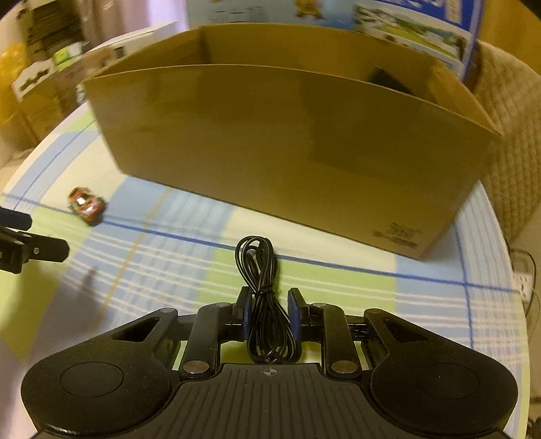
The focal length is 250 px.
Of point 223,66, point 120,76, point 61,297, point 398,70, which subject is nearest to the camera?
point 223,66

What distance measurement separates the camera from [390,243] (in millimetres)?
184

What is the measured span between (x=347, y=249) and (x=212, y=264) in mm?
107

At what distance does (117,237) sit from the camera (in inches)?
8.08

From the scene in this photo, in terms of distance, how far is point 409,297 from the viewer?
6.64 inches

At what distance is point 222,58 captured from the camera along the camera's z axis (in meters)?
0.301

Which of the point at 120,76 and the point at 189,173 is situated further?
the point at 189,173

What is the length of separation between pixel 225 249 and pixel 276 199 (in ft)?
0.184

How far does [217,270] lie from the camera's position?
0.187 meters

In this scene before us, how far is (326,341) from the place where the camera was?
0.070 metres

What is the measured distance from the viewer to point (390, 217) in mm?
163

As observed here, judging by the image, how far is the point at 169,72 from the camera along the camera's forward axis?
129 mm

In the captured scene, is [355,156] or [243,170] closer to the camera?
[355,156]

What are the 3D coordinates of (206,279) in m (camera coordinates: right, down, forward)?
(-0.047, 0.034, 0.182)

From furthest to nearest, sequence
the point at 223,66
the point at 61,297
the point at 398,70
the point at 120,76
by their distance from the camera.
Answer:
the point at 398,70 → the point at 61,297 → the point at 120,76 → the point at 223,66

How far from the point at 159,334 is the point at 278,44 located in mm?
342

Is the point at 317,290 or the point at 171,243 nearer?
the point at 317,290

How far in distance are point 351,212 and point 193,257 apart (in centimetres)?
12.5

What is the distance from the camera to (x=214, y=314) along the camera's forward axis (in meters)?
0.086

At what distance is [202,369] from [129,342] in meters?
0.025

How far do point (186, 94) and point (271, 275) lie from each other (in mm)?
130

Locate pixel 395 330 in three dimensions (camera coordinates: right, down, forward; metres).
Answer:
(0.044, 0.034, 0.076)

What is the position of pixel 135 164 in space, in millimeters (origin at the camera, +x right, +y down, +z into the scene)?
(-140, -72, 231)
